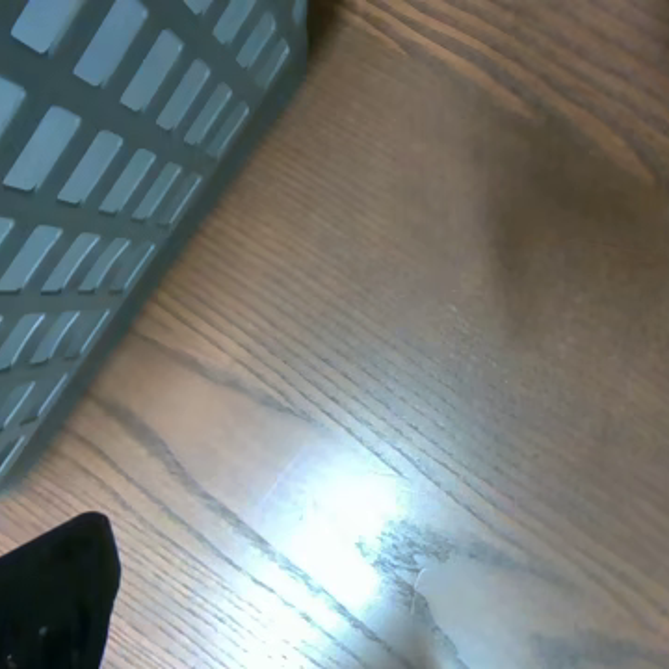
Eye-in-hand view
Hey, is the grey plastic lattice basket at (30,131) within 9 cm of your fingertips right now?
No
